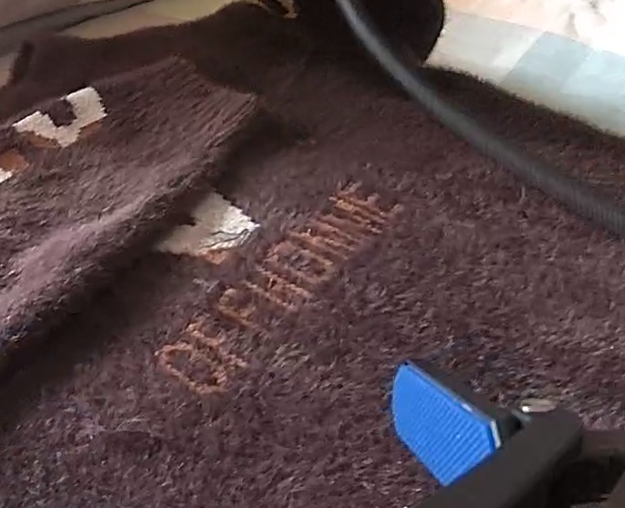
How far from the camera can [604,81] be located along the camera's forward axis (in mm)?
491

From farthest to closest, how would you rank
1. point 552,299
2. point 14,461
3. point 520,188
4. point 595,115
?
point 595,115 → point 520,188 → point 552,299 → point 14,461

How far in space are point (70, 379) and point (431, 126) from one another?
0.850 feet

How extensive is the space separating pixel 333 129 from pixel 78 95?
0.158 metres

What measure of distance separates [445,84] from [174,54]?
193 millimetres

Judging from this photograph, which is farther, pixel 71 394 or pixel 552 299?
pixel 552 299

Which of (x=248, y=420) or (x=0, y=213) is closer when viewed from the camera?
(x=248, y=420)

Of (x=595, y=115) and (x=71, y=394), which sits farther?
(x=595, y=115)

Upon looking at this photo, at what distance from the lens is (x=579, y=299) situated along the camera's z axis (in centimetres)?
29.6

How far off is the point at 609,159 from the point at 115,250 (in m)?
0.292

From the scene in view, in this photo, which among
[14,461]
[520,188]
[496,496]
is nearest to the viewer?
[496,496]

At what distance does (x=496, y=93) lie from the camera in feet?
1.413

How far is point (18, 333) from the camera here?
0.256 meters

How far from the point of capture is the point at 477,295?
29.7cm

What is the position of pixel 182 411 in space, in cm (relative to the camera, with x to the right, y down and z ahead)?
(-4.7, 6.0, 24.7)

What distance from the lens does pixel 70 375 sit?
256 millimetres

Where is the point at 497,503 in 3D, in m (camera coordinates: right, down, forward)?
(0.023, 0.030, 0.075)

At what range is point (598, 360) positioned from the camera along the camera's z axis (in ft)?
0.878

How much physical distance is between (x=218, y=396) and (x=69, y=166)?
0.582 ft

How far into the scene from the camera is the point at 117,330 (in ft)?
0.909

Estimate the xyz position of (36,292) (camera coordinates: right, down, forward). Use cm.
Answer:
(-11.8, 1.8, 27.4)

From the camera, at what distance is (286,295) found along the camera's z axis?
0.295 metres

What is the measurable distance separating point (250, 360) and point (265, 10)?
36.2cm
